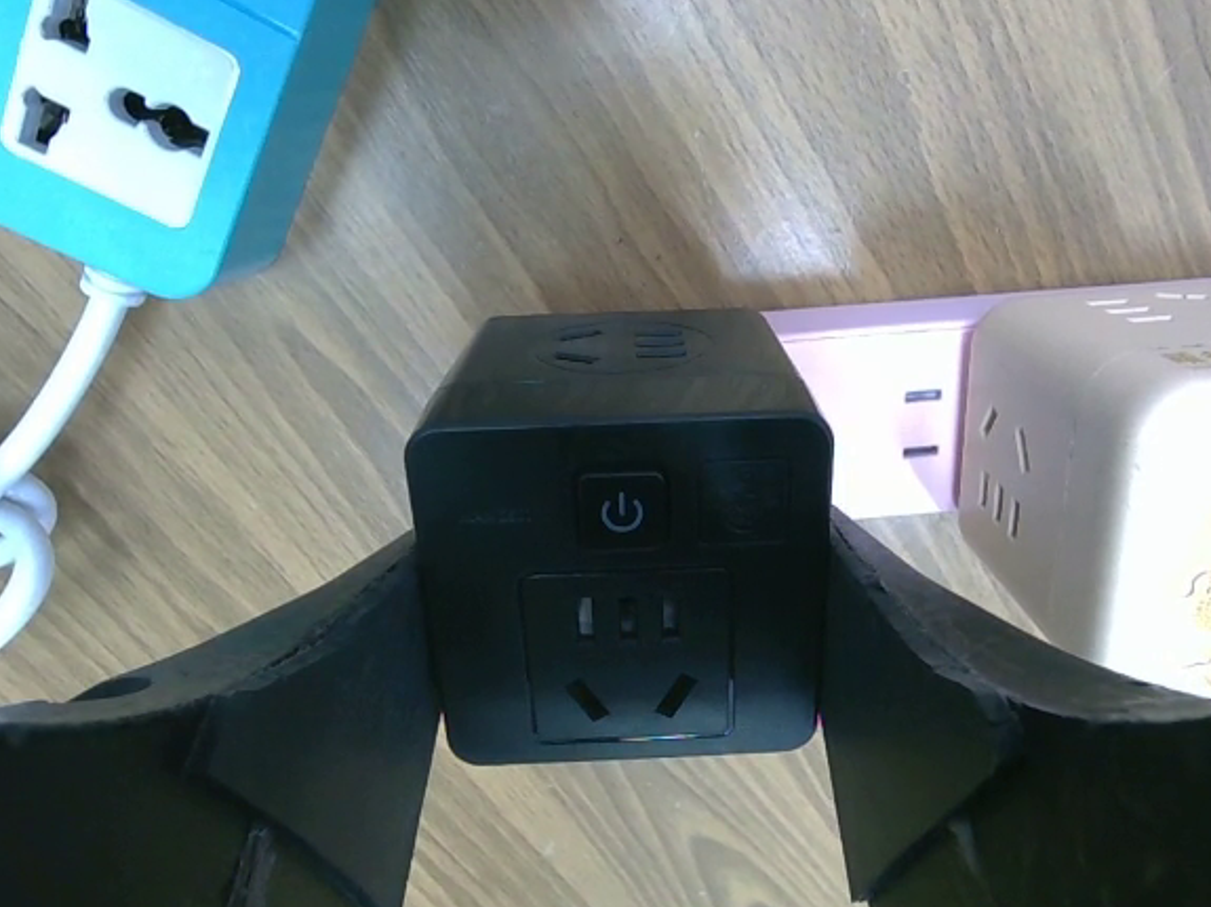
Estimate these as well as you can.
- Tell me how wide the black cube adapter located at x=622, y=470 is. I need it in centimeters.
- 5.6 centimeters
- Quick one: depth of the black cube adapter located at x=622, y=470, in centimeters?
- 11.0 centimeters
